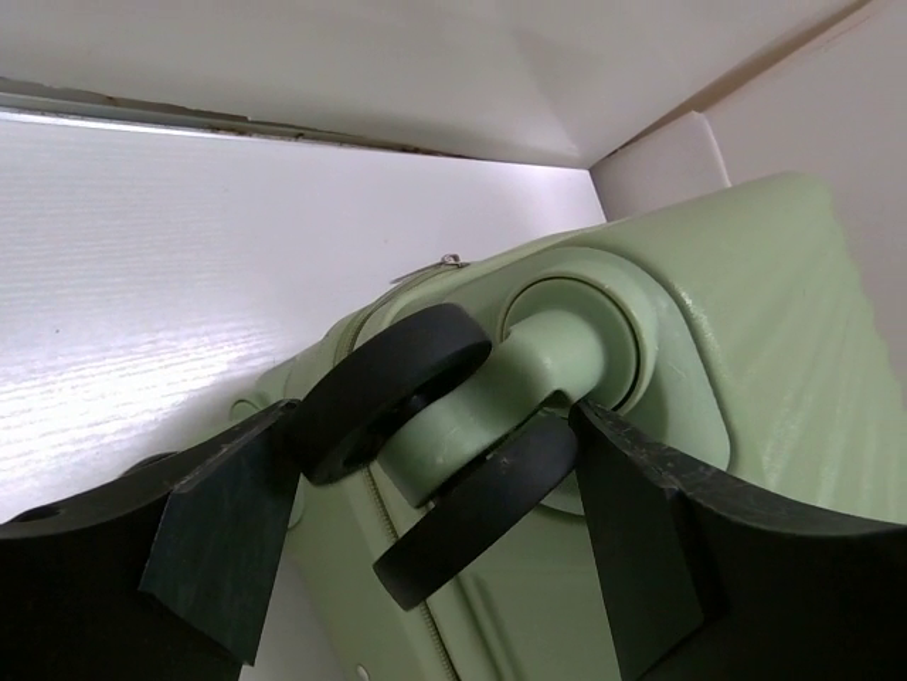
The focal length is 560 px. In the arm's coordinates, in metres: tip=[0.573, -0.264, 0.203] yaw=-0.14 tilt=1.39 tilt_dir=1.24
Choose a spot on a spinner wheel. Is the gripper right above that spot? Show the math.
Spinner wheel: at (424, 427)
Going straight down, the gripper lands at: (435, 408)
Error right in the image ~ -0.028 m
Error up in the image ~ -0.016 m
Image right, in the arm's axes = (cos(yaw), sin(yaw)) = (cos(-0.14), sin(-0.14)) = (0.990, -0.140)
Image up, in the arm's axes = (-sin(yaw), cos(yaw)) = (0.140, 0.990)
Move = error right * image right + error up * image up = -0.028 * (0.990, -0.140) + (-0.016) * (0.140, 0.990) = (-0.030, -0.012) m
New position = tip + move = (0.573, -0.264) + (-0.030, -0.012) = (0.543, -0.276) m
Distance to move = sqrt((-0.030)**2 + (-0.012)**2) = 0.032 m
Lined up (within 0.02 m)? 0.032 >= 0.02, so no
